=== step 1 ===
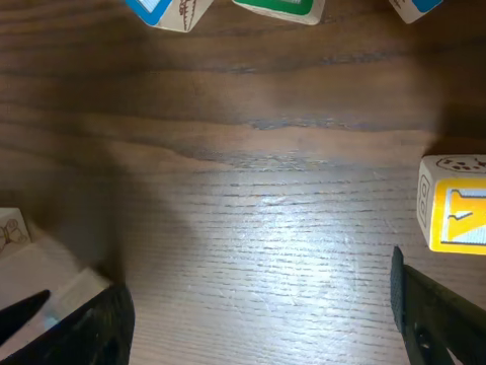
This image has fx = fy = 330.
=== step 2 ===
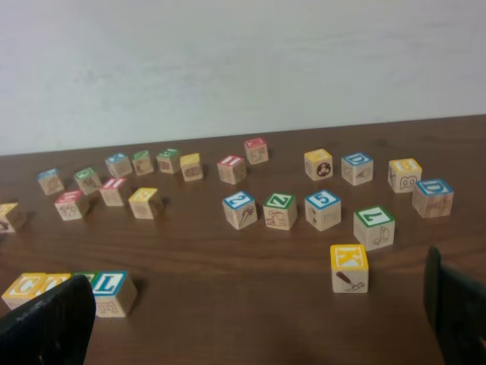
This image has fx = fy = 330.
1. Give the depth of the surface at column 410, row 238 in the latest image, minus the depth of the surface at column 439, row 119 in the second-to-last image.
200 mm
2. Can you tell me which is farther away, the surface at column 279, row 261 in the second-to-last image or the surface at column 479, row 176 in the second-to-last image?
The surface at column 279, row 261 in the second-to-last image
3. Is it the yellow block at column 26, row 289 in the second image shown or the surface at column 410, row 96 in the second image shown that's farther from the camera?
The surface at column 410, row 96 in the second image shown
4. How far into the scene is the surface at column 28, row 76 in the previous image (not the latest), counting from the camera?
Around 192 mm
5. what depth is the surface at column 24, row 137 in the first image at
Around 208 mm
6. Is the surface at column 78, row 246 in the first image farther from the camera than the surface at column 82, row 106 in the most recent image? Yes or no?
No
